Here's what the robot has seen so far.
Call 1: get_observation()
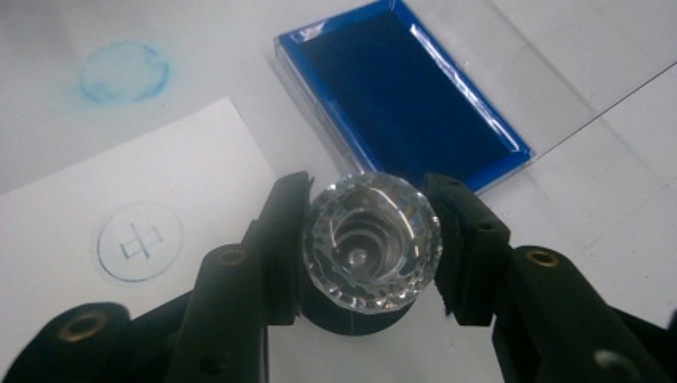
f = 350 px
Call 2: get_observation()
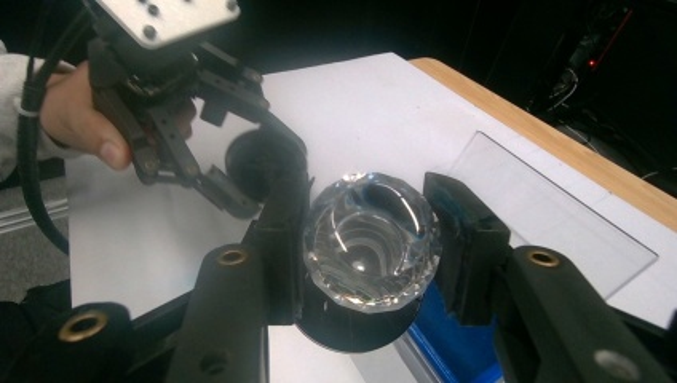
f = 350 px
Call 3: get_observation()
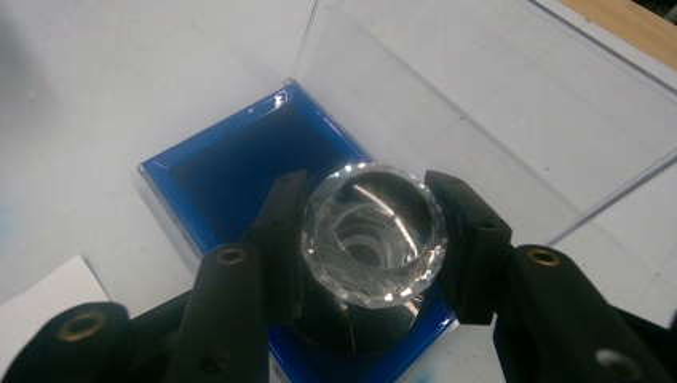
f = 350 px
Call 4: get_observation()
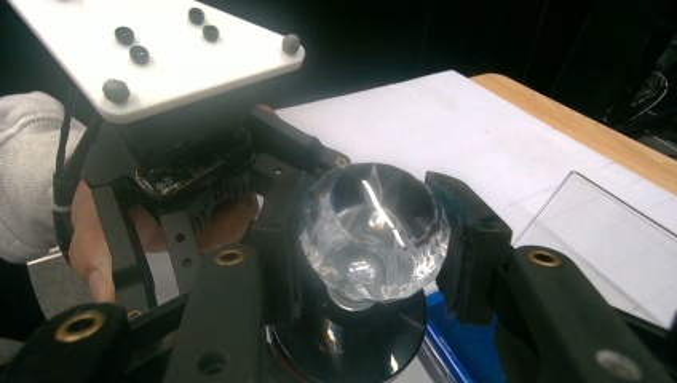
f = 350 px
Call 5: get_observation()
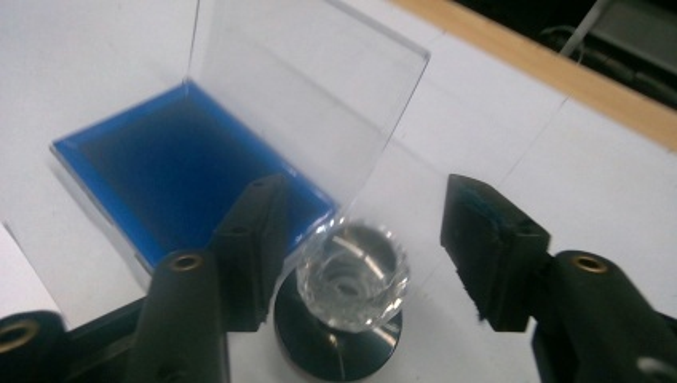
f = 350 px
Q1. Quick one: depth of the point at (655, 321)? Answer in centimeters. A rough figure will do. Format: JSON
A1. {"answer_cm": 5}

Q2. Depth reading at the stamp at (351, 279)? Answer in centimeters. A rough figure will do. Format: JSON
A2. {"answer_cm": 10}

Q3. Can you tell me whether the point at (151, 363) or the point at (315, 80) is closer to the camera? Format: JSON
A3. {"answer": "point at (151, 363)"}

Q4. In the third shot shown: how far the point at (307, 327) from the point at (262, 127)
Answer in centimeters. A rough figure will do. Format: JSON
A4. {"answer_cm": 10}

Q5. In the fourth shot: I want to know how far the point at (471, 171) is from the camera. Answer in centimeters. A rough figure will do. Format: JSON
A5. {"answer_cm": 37}

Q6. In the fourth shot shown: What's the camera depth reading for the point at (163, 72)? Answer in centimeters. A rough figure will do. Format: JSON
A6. {"answer_cm": 9}

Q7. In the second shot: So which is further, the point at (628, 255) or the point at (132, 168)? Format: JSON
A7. {"answer": "point at (132, 168)"}

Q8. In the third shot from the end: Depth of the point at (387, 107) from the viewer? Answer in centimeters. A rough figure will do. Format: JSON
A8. {"answer_cm": 20}

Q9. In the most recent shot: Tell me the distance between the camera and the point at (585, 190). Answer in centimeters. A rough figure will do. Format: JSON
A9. {"answer_cm": 23}

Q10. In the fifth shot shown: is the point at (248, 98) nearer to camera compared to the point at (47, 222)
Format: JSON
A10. {"answer": false}

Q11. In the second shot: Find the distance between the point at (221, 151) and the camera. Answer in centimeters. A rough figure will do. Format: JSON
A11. {"answer_cm": 37}

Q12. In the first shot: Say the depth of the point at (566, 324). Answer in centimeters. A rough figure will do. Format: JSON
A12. {"answer_cm": 5}

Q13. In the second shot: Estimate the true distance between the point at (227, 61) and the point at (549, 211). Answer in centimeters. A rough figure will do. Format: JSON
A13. {"answer_cm": 25}

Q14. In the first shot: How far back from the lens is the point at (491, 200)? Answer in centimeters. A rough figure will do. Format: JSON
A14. {"answer_cm": 19}

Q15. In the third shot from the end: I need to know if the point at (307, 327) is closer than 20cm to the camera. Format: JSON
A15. {"answer": true}

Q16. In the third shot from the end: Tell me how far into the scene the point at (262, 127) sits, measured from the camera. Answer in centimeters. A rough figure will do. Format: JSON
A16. {"answer_cm": 17}

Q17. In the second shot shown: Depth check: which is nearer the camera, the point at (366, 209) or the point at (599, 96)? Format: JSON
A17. {"answer": "point at (366, 209)"}

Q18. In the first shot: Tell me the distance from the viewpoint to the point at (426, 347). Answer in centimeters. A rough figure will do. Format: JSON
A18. {"answer_cm": 16}

